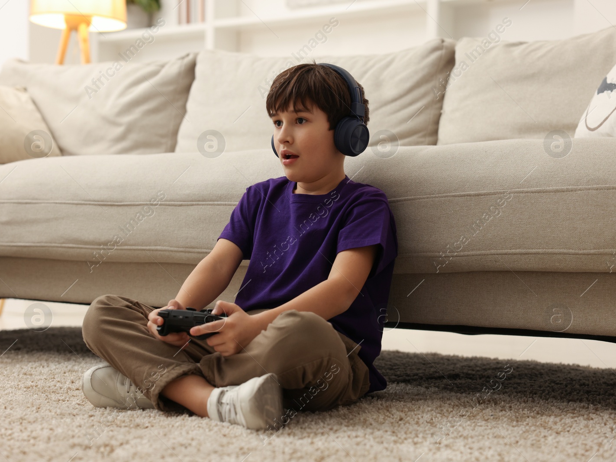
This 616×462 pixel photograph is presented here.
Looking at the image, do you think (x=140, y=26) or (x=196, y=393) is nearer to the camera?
(x=196, y=393)

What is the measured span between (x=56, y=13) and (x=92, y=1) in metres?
0.17

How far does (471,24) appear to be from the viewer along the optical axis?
277cm

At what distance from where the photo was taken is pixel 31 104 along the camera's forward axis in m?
2.06

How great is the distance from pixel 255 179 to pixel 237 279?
0.20 meters

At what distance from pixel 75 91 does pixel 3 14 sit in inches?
67.6

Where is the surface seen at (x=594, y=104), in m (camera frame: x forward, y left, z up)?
(1.27, -0.60, 0.27)

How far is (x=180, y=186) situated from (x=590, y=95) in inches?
39.1

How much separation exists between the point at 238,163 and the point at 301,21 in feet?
6.69

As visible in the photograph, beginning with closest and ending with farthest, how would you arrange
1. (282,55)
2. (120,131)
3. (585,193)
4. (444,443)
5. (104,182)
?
1. (444,443)
2. (585,193)
3. (104,182)
4. (120,131)
5. (282,55)

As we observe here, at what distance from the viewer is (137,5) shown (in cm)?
336

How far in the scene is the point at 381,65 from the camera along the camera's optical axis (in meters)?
1.70

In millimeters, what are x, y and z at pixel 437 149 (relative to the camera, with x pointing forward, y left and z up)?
(1060, -227, 142)

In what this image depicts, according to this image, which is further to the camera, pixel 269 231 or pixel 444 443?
pixel 269 231

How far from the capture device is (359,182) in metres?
1.07

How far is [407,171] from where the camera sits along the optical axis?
3.42 ft

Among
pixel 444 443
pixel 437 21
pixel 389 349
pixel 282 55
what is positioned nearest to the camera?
pixel 444 443

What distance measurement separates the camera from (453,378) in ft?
3.87

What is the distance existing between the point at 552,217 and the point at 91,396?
0.74m

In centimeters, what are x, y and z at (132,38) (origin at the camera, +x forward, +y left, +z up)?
(341, 100, 109)

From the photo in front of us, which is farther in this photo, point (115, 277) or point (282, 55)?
point (282, 55)

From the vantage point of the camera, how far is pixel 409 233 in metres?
1.02

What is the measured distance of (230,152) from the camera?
129 cm
